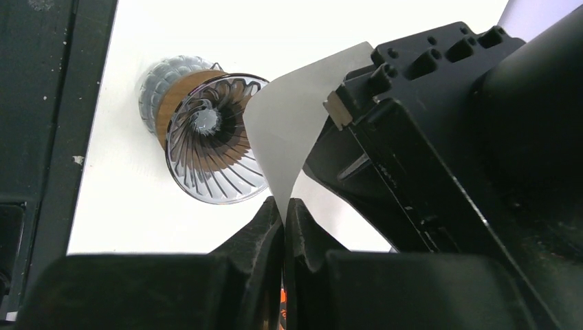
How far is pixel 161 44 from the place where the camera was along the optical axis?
0.328m

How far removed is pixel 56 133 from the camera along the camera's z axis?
31.0 centimetres

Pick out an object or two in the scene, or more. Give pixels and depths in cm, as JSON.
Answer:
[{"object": "smoky dripper", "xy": [212, 148], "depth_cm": 29.4}, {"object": "white coffee filter", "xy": [288, 130], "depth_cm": 12.1}]

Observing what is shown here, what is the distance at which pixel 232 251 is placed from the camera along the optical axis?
0.253 ft

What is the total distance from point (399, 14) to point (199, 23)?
341 mm

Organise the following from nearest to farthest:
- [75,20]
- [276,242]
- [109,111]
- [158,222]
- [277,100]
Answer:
[276,242] < [277,100] < [75,20] < [109,111] < [158,222]

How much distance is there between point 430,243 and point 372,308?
6.1cm

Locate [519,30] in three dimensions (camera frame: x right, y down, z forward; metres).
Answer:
(0.497, -0.287, 0.632)

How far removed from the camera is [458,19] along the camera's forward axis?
582 mm

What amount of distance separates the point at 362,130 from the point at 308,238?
3.5cm

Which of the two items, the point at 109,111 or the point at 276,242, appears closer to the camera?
the point at 276,242

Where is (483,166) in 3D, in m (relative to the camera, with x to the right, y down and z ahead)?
(0.045, 0.001, 0.068)

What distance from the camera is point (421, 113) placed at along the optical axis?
0.069 m

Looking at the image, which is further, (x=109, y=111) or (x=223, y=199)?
(x=109, y=111)

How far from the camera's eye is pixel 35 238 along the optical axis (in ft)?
1.105

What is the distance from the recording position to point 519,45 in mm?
98

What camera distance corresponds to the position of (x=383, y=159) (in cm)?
8.1

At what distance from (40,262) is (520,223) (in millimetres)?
460
